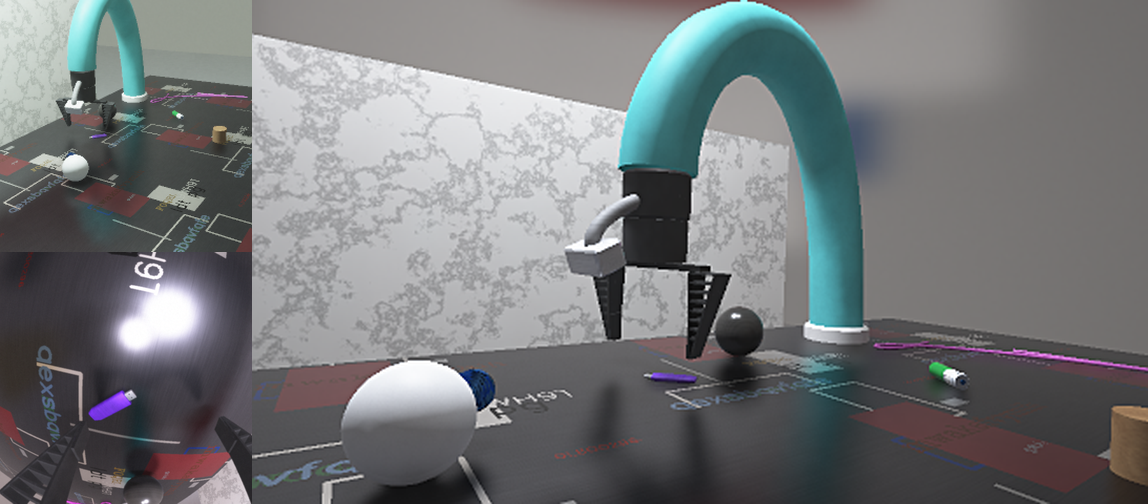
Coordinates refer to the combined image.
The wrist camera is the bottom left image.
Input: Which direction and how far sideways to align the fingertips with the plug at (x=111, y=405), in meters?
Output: Left: 0.035 m.
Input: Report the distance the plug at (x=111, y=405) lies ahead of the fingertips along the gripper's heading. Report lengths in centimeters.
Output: About 1.8 cm.
